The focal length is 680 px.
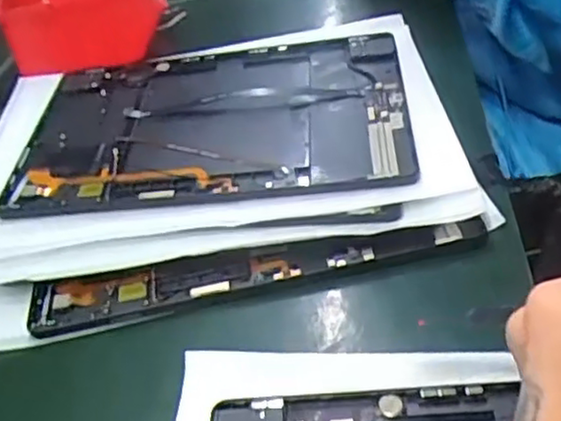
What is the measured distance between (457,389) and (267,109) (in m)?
0.215

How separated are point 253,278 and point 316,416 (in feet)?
0.276

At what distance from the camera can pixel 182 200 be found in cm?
36.3

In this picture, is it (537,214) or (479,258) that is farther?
(537,214)

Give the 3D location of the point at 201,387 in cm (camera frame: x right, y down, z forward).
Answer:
(-3.4, 7.6, 29.2)

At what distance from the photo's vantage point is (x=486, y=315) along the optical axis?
1.015ft

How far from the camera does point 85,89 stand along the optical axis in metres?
0.458

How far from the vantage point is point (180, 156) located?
1.297ft

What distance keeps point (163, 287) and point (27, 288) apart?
0.224 ft

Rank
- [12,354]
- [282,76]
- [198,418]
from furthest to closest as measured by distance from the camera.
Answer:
[282,76] > [12,354] > [198,418]

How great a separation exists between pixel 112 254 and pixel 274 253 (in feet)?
0.271

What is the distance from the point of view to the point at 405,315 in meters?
0.318

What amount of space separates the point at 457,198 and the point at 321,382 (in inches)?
4.75

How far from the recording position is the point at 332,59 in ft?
1.493

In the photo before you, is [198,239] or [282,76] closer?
[198,239]

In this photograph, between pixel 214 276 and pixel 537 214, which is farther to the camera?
pixel 537 214

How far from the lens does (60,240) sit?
35.6cm

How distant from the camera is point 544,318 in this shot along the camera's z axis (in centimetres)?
18.6

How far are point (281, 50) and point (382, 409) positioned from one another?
26.8cm

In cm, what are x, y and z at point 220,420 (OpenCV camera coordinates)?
(-2.5, 8.7, 28.0)

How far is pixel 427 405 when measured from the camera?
27.6 centimetres

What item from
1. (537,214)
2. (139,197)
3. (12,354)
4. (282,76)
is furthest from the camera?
(537,214)

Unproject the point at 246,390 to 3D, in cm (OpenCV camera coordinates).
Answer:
(-1.4, 7.6, 28.7)
